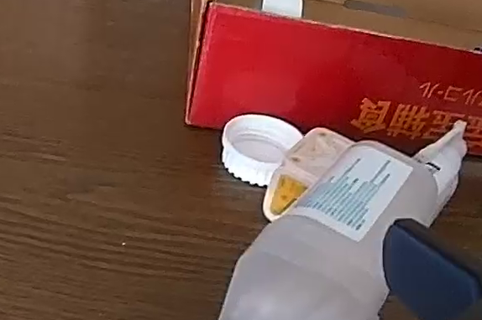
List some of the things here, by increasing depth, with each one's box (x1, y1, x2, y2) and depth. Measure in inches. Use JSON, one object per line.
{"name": "white bottle cap", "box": [415, 121, 468, 213], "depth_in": 11.4}
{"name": "white bottle cap", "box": [222, 115, 302, 187], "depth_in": 11.8}

